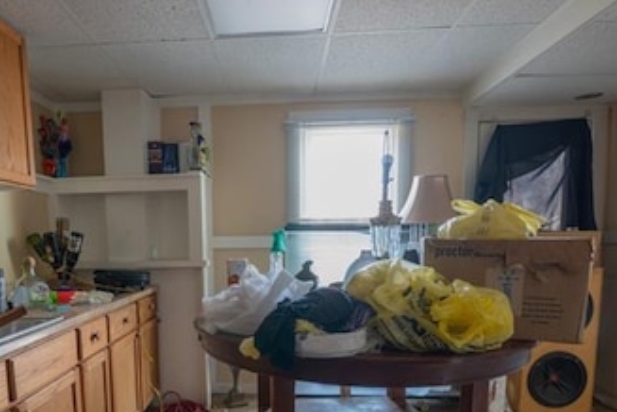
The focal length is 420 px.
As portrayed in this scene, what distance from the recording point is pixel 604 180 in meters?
3.37

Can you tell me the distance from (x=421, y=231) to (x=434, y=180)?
447 millimetres

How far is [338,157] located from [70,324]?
7.20ft

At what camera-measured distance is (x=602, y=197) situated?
335 cm

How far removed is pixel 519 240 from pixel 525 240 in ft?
0.05

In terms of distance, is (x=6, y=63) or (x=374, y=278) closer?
(x=374, y=278)

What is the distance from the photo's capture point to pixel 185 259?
2.87 metres

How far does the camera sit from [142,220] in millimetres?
2916

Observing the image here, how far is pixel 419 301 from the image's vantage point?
1.19m

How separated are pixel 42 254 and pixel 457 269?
2.37 metres

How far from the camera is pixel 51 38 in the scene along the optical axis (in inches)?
84.9

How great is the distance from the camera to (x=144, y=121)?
9.57 ft

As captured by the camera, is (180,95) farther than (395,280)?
Yes

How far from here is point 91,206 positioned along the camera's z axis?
2942 millimetres

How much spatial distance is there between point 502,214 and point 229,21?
156 centimetres

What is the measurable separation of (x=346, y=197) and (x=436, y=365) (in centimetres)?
220

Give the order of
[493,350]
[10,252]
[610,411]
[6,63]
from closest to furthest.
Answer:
[493,350] → [6,63] → [10,252] → [610,411]

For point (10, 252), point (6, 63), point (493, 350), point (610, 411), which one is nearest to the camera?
point (493, 350)

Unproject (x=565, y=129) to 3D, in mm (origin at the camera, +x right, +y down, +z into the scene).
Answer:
(1742, -467, 3307)

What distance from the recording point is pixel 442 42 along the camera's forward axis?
8.34ft

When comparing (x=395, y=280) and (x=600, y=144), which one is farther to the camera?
(x=600, y=144)

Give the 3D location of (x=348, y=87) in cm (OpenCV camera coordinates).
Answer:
(23, -76, 315)

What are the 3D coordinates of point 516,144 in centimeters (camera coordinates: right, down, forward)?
(142, -37, 329)
